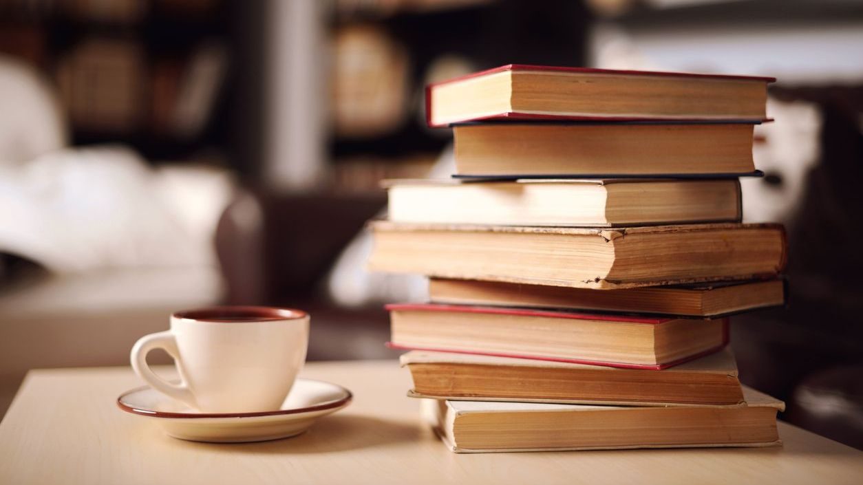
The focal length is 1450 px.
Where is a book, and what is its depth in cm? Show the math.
Pixel: (583, 252)
Endpoints: (372, 252), (783, 255)
Apparent size = sqrt((783 - 372)^2 + (255 - 252)^2) = 411 px
Actual size ≈ 24.7 cm
Distance from the camera = focal length * actual size / apparent size = 1450 * 24.7 / 411 = 87.1 cm
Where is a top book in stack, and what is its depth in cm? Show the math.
Pixel: (600, 122)
Endpoints: (429, 119), (765, 119)
Apparent size = 765 - 429 = 336 px
Actual size ≈ 20.3 cm
Distance from the camera = focal length * actual size / apparent size = 1450 * 20.3 / 336 = 87.6 cm
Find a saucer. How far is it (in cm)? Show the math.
Pixel: (239, 424)
Endpoints: (120, 408), (349, 401)
Apparent size = sqrt((349 - 120)^2 + (408 - 401)^2) = 229 px
Actual size ≈ 13.5 cm
Distance from the camera = focal length * actual size / apparent size = 1450 * 13.5 / 229 = 85.5 cm
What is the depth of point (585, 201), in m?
0.83
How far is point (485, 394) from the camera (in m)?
0.86
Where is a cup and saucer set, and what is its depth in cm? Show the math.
Pixel: (232, 377)
Endpoints: (118, 397), (349, 391)
Apparent size = sqrt((349 - 118)^2 + (397 - 391)^2) = 231 px
Actual size ≈ 13.7 cm
Distance from the camera = focal length * actual size / apparent size = 1450 * 13.7 / 231 = 86.0 cm
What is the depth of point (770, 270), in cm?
92.2
